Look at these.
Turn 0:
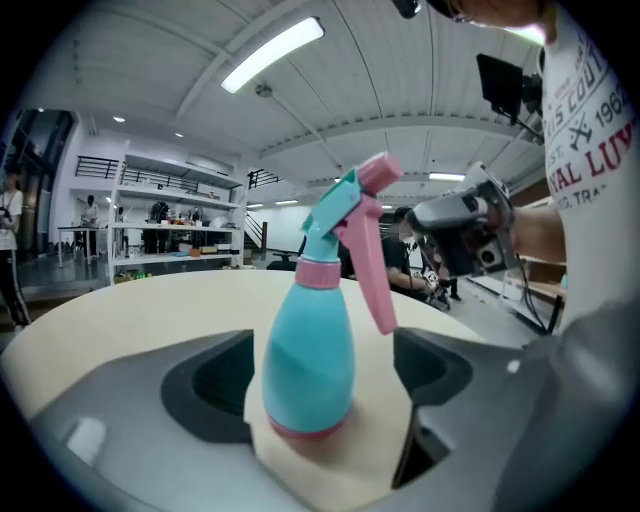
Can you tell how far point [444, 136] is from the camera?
1.73 m or so.
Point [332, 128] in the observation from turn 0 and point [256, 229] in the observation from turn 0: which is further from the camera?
Probably point [256, 229] in the observation from turn 0.
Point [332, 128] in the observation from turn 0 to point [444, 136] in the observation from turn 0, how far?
Estimated: 1.94 m.
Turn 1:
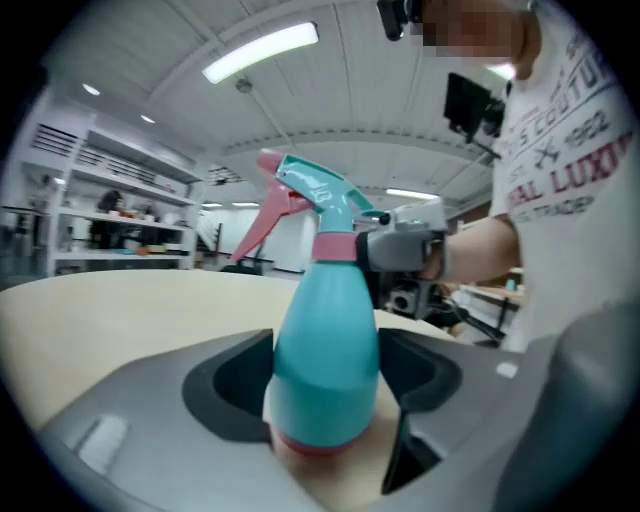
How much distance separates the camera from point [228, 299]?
Roughly 0.36 m.
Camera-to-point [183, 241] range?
Around 2.04 m.
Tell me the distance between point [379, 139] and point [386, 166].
The distance is about 1.01 m.
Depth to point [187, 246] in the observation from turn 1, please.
Roughly 2.01 m.
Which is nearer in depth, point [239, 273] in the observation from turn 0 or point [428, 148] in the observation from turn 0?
I'd say point [239, 273] in the observation from turn 0.
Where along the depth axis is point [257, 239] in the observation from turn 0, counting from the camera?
6.19 m from the camera.
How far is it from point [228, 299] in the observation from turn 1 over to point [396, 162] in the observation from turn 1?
Close to 3.49 m.
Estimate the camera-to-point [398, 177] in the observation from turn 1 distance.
Estimated at 3.12 m.
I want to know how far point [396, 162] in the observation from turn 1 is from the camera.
About 2.60 m.
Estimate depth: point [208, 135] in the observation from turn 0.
Its depth is about 1.91 m.
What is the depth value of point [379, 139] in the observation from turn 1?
It's roughly 1.92 m from the lens.
